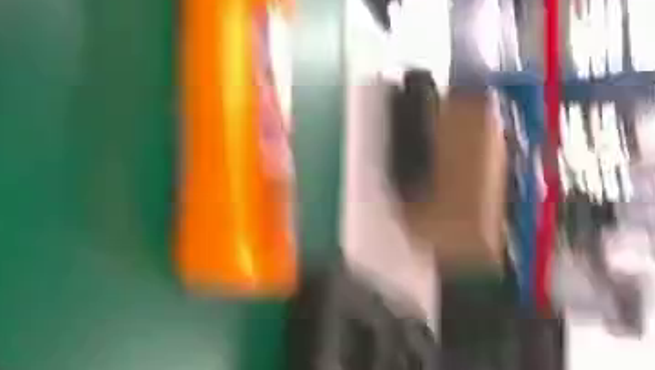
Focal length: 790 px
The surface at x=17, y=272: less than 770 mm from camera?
Yes.

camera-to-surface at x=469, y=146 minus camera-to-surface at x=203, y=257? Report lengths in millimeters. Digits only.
589

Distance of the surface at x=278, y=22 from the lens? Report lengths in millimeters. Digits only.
532

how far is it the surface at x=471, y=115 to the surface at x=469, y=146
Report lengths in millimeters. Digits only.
44

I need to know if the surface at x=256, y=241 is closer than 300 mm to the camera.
No.

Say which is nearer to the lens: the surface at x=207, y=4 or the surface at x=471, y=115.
surface at x=207, y=4

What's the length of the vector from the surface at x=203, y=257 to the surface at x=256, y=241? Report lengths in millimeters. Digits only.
34

